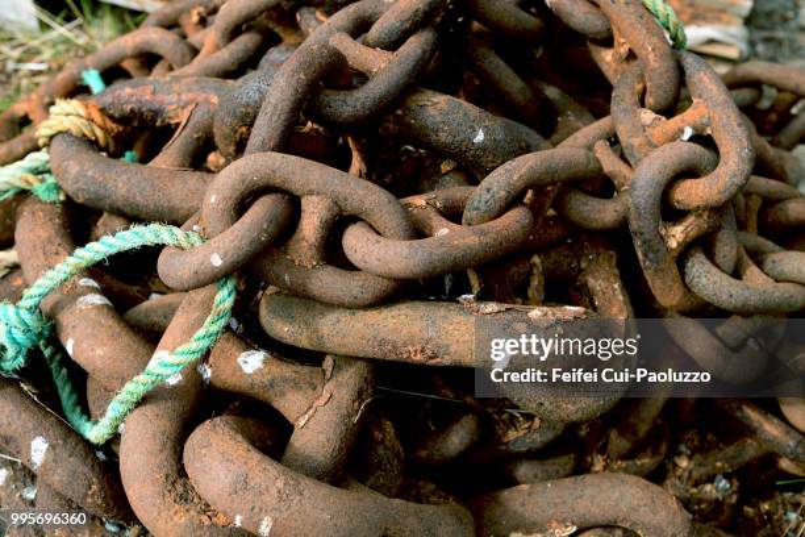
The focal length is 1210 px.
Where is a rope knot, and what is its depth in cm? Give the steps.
Pixel: (78, 124)
Edge pixels: (42, 121), (120, 128)
Span in the image = √((120 − 42)² + (128 − 121)²) = 78 px
Actual span ≈ 8.0 cm
Depth = focal length × actual span ÷ span in the image = 1210 × 8.0 ÷ 78 = 124.1 cm
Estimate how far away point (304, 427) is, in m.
1.057
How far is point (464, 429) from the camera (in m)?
1.160
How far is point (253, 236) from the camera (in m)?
1.024
